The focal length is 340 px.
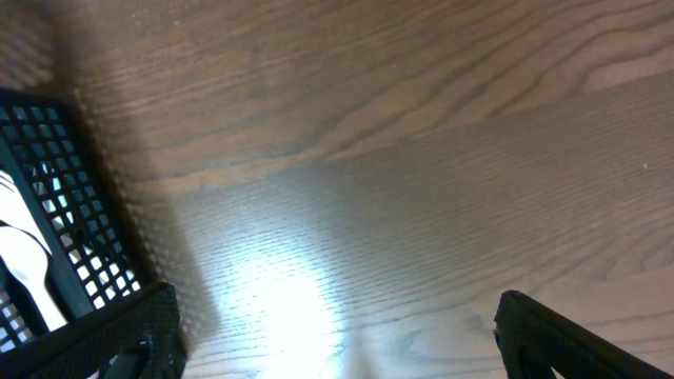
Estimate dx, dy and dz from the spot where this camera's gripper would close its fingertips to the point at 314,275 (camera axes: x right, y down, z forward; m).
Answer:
(-0.018, 0.045, 0.217)

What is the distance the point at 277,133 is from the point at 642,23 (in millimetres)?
306

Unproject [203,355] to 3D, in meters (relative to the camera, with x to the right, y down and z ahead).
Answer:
(-0.125, 0.161, 0.327)

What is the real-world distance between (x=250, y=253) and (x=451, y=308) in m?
0.195

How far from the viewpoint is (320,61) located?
271mm

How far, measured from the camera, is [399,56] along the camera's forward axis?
272 mm

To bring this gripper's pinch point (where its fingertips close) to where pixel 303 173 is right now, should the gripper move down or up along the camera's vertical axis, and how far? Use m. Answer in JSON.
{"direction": "up", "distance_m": 0.047}

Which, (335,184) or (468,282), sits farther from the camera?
(468,282)

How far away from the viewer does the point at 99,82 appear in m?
0.270

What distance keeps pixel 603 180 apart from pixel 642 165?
35mm

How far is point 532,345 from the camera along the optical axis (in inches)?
3.09

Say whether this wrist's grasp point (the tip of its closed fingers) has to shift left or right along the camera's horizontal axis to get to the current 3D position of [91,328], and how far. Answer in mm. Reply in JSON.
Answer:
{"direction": "left", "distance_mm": 49}

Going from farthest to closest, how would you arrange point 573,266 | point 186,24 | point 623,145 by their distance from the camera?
point 573,266, point 623,145, point 186,24

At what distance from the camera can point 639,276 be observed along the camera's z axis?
0.320m

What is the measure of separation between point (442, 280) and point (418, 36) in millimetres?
214

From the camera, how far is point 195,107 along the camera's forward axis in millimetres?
277

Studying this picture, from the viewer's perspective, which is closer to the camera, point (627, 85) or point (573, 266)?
point (627, 85)

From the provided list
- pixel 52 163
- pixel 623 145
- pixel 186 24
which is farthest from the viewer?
pixel 623 145

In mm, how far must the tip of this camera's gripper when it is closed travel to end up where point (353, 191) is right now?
204

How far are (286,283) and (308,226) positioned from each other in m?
0.058

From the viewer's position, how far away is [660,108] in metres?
0.286

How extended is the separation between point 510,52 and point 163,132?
289 mm

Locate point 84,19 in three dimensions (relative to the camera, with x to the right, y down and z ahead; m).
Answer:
(-0.191, -0.130, 0.260)

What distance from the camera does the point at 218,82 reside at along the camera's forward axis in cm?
27.3

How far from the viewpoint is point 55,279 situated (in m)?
0.298

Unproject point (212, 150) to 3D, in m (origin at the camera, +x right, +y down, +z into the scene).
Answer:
(-0.101, -0.032, 0.284)

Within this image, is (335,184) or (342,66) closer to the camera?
(342,66)
